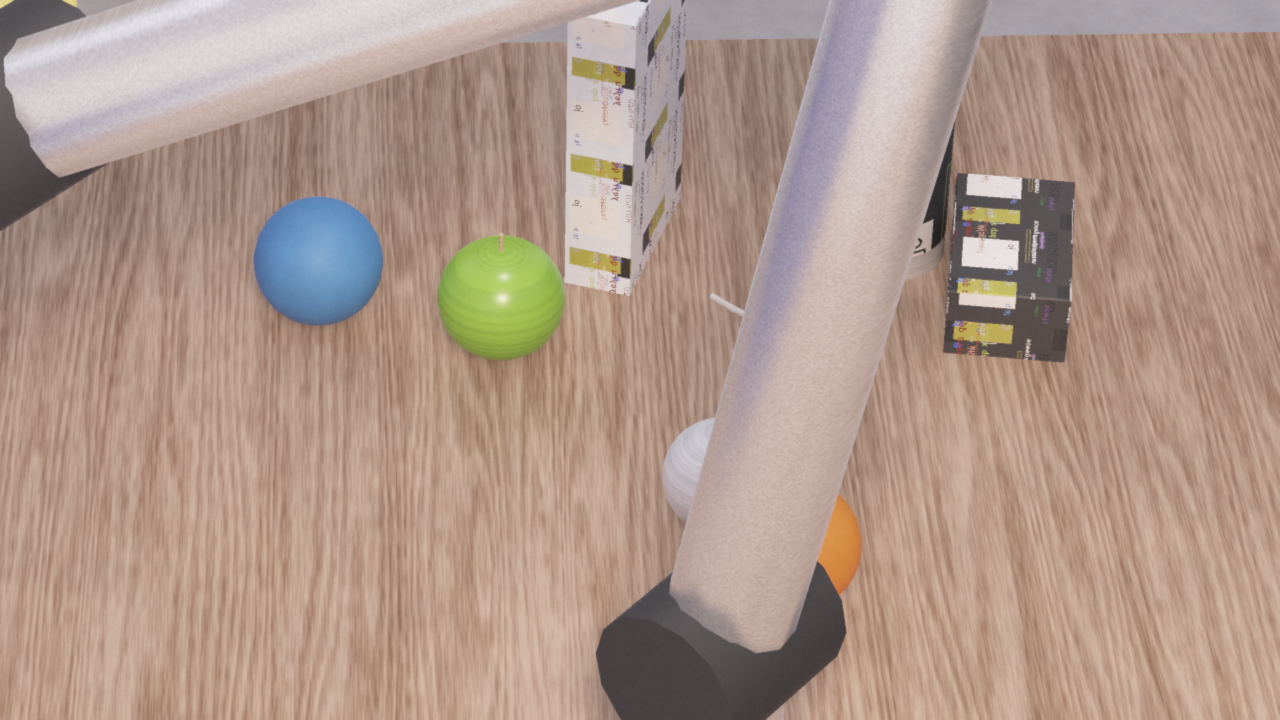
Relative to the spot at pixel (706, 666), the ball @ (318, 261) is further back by 0.36 meters.
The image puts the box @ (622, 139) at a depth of 2.00 meters.
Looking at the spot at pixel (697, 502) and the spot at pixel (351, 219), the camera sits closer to the spot at pixel (697, 502).
